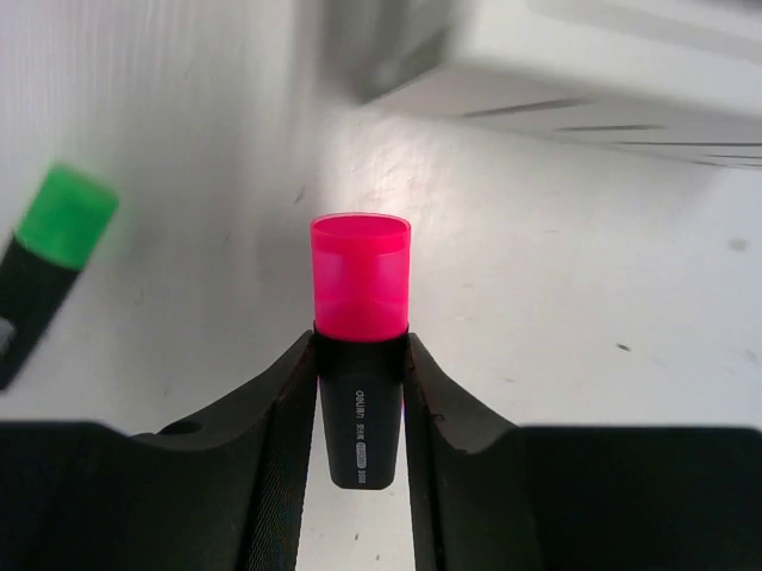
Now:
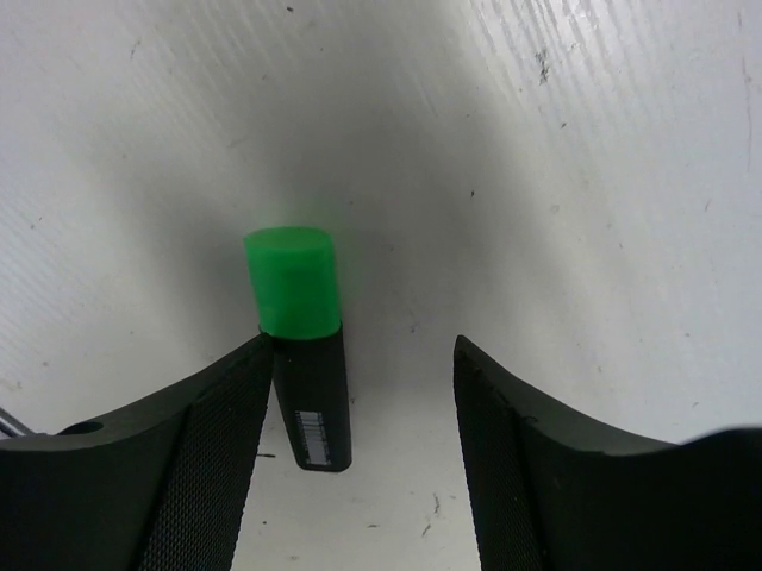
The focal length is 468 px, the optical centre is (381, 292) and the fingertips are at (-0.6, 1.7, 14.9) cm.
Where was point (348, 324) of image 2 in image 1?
[86, 272]
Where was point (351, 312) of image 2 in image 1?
[91, 268]
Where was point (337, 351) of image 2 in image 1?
[63, 284]
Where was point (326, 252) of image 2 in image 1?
[109, 212]
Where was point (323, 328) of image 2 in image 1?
[66, 260]
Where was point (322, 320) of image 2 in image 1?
[70, 254]
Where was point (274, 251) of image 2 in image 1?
[72, 187]
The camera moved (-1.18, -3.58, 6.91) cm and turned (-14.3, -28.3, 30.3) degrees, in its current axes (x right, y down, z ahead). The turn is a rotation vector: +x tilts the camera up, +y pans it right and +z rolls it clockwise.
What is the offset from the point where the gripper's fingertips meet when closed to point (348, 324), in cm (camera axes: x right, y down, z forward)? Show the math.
Match in image 1: (86, 272)
Lens distortion: small
Without the rotation = (86, 272) rotated by (14.3, 28.3, -30.3) degrees = (336, 244)
Shift in y = 244 - 324 = -80 px
Pixels from centre = 244 - 292 = -48 px
Depth = (focal length * move down - pixels from centre * move ahead) / shift = (468 * (-3.58) - (-48) * 6.91) / (-80) = (-1675.44 - (-331.68)) / (-80) = -1343.76 / (-80) = 16.8 cm
Right of the camera = (x - centre x) * depth / focal length = (348 - 381) * 16.8 / 468 = -1.2 cm
Down from the camera = (y - centre y) * depth / focal length = (324 - 292) * 16.8 / 468 = 1.1 cm
From the fingertips = (right, down, depth) - fingertips = (-1.2, 1.1, 16.8) - (-0.6, 1.7, 14.9) = (-0.6, -0.6, 1.9) cm
Is that point where the fingertips would close? no
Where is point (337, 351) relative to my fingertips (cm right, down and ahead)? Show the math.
Match in image 1: (63, 284)
Lens distortion: small
Without the rotation = (63, 284) rotated by (14.3, 28.3, -30.3) degrees = (328, 261)
Shift in y = 261 - 351 = -90 px
Pixels from centre = 261 - 292 = -31 px
Depth = (focal length * move down - pixels from centre * move ahead) / shift = (468 * (-3.58) - (-31) * 6.91) / (-90) = (-1675.44 - (-214.21)) / (-90) = -1461.23 / (-90) = 16.2 cm
Right of the camera = (x - centre x) * depth / focal length = (337 - 381) * 16.2 / 468 = -1.5 cm
Down from the camera = (y - centre y) * depth / focal length = (351 - 292) * 16.2 / 468 = 2.0 cm
From the fingertips = (right, down, depth) - fingertips = (-1.5, 2.0, 16.2) - (-0.6, 1.7, 14.9) = (-0.9, 0.3, 1.3) cm
Is that point where the fingertips would close? maybe
